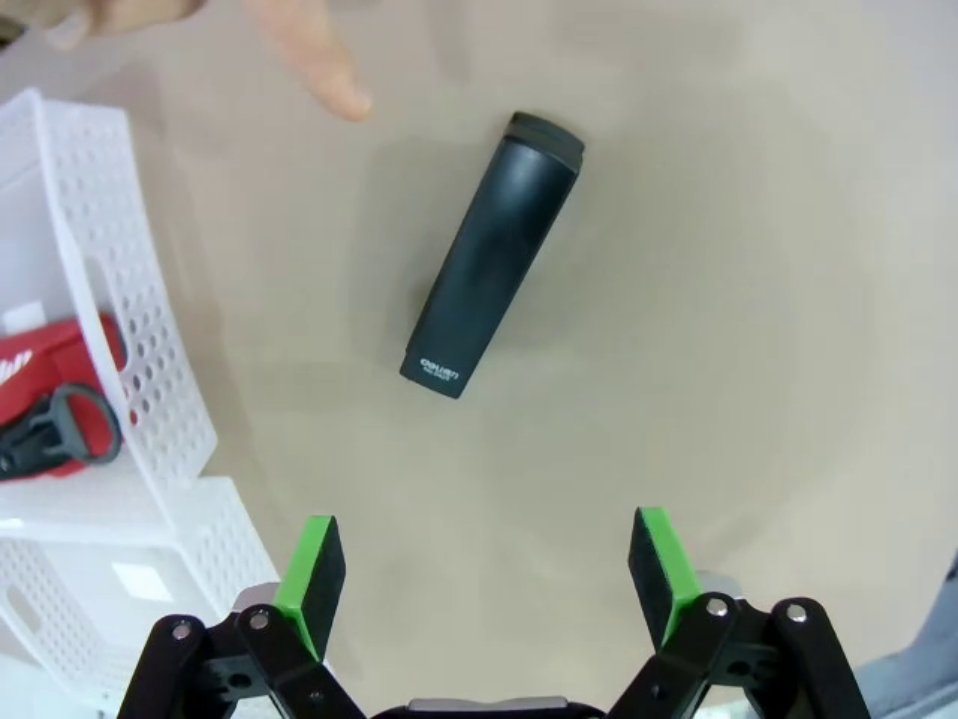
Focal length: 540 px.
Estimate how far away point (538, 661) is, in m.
0.343
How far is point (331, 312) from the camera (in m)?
0.250
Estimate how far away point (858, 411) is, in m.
0.250
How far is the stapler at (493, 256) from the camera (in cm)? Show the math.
Real span ~ 2.8 cm
Opposite edges: (454, 238), (525, 272)
Span in the image = sqrt((525 - 454)**2 + (272 - 238)**2) = 79 px
Distance = focal length * real span / span in the image = 540 * 2.8 / 79 = 19.1 cm
